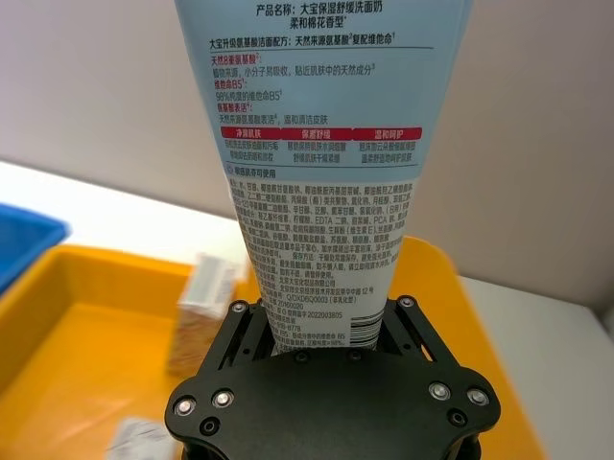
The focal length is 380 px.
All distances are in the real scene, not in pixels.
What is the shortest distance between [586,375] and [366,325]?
489mm

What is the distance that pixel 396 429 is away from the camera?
9.7 centimetres

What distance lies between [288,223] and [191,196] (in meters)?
0.463

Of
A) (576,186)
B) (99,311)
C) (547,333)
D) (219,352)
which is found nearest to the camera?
(219,352)

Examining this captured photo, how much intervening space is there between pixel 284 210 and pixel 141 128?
0.445 meters

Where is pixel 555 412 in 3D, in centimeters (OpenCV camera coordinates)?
(26.8, 20.0, 40.5)

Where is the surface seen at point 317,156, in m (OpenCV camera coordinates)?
(0.002, -0.016, 0.086)

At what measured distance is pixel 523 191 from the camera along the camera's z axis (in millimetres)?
448

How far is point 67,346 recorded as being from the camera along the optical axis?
1.073 feet

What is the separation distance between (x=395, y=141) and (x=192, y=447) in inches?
3.72

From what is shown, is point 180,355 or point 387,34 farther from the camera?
point 180,355

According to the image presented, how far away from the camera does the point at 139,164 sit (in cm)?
50.4

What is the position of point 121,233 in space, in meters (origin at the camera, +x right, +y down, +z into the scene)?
(-0.227, 0.006, 0.454)

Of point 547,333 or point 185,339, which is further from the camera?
point 547,333

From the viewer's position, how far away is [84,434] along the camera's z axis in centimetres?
28.0

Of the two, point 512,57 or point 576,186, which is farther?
point 576,186

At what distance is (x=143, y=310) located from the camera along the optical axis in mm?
367

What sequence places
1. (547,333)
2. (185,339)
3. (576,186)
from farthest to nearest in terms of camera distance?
(547,333), (576,186), (185,339)

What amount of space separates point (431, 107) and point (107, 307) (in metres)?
0.376

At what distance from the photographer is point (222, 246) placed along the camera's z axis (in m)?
0.482

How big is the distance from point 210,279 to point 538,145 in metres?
0.378

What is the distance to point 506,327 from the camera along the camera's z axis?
0.485m

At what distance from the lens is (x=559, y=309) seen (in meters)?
0.540
